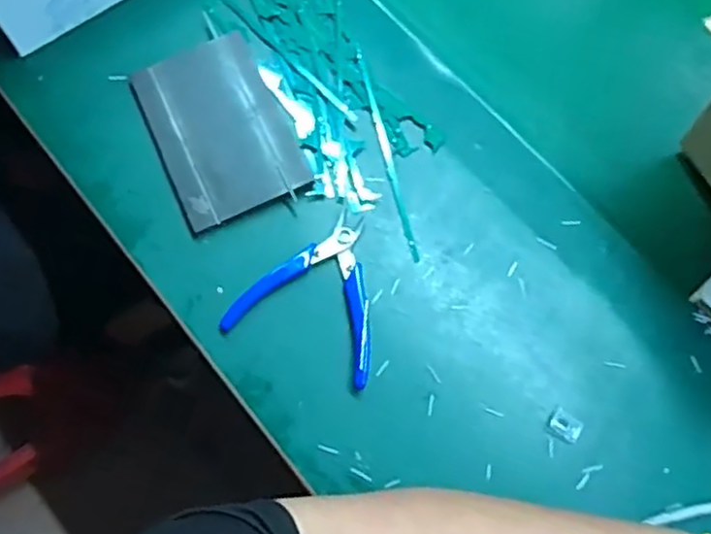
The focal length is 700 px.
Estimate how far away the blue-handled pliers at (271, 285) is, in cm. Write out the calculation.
Edges: (355, 229), (355, 394)
Physical span across the line of sight ≈ 12.0 cm
Span in the image = 394 - 229 = 165 px
Depth = focal length * physical span / span in the image = 700 * 12.0 / 165 = 50.9 cm
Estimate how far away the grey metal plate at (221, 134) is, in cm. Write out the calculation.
Edges: (188, 48), (256, 210)
Physical span across the line of sight ≈ 13.8 cm
Span in the image = sqrt((256 - 188)^2 + (210 - 48)^2) = 176 px
Depth = focal length * physical span / span in the image = 700 * 13.8 / 176 = 54.9 cm
